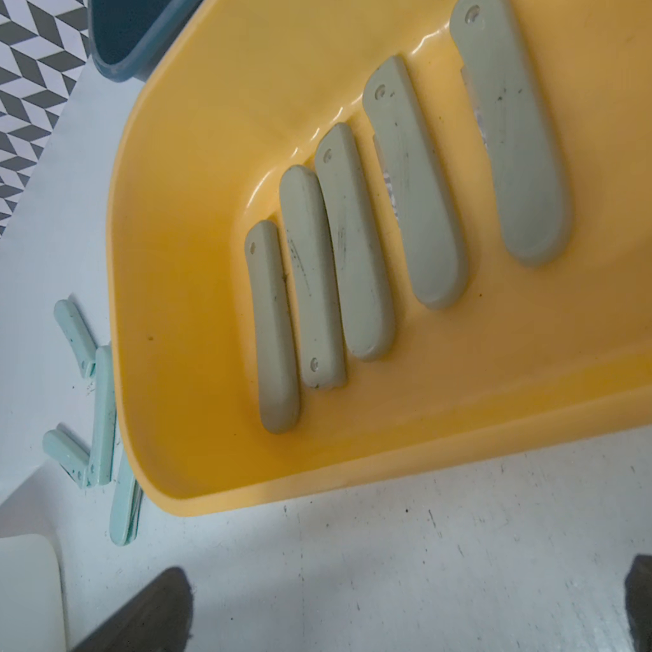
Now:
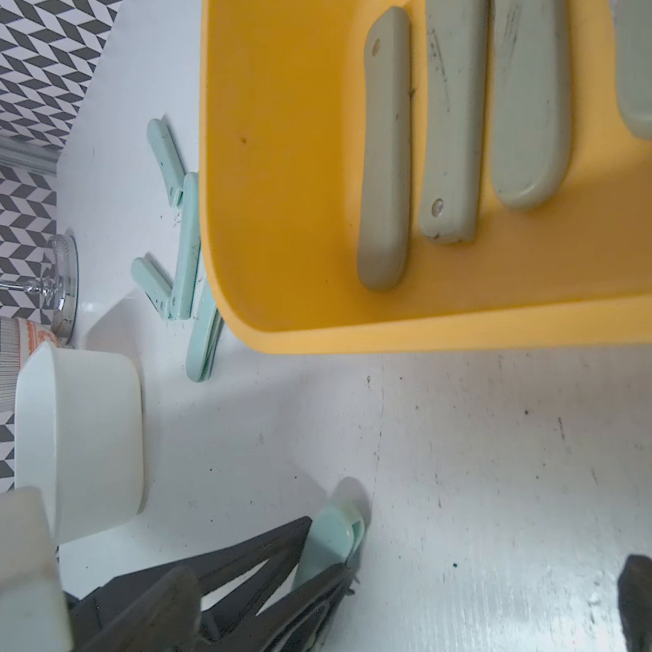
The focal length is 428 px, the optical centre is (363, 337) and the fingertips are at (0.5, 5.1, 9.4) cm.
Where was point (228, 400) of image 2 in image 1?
[157, 558]
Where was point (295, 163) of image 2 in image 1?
[195, 341]
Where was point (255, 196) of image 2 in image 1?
[161, 376]
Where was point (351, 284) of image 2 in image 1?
[258, 432]
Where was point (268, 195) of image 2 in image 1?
[173, 373]
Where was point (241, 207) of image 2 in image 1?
[149, 388]
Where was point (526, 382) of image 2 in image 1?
[402, 487]
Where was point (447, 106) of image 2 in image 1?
[309, 292]
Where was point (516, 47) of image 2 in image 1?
[346, 254]
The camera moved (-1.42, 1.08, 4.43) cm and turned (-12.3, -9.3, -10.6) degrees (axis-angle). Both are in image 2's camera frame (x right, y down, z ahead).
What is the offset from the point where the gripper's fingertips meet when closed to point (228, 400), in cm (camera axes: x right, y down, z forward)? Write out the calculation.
Match in image 1: (157, 558)
Lens distortion: small, but non-square pixels can throw off triangulation
Depth by eye ≈ 25.0 cm
Right of the camera ≈ -7.9 cm
Down from the camera ≈ 3.5 cm
Offset = (right, down, depth) - fingertips = (-7.9, 3.5, 25.0) - (0.5, 5.1, 9.4) = (-8.4, -1.6, 15.6) cm
Between the fingers? no
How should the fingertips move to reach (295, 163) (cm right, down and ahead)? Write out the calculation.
Match in image 1: (195, 341)
Lens distortion: small, but non-square pixels can throw off triangulation
Depth by eye ≈ 17.9 cm
Right of the camera ≈ -2.9 cm
Down from the camera ≈ -6.8 cm
Offset = (right, down, depth) - fingertips = (-2.9, -6.8, 17.9) - (0.5, 5.1, 9.4) = (-3.4, -11.9, 8.5) cm
Between the fingers? no
